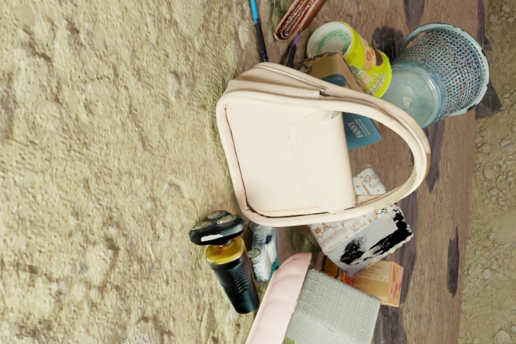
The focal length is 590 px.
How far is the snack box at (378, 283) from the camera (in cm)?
112.5
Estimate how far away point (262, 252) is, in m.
0.72
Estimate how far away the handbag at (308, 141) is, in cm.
67.1
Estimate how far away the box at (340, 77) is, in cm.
87.4
